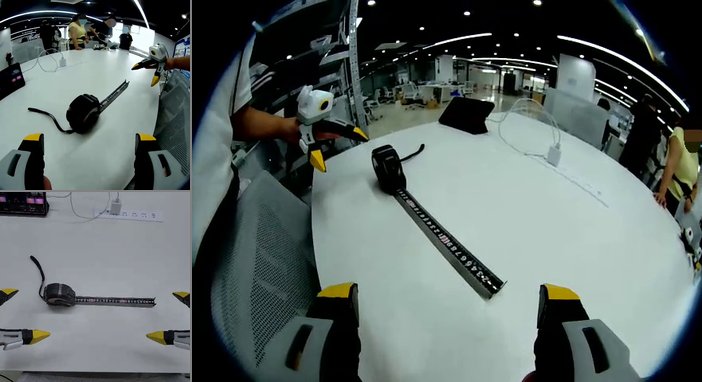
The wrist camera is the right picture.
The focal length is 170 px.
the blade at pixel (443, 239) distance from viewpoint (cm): 23
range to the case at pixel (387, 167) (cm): 29
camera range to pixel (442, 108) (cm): 391
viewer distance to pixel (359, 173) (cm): 39
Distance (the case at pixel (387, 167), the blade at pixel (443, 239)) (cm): 17
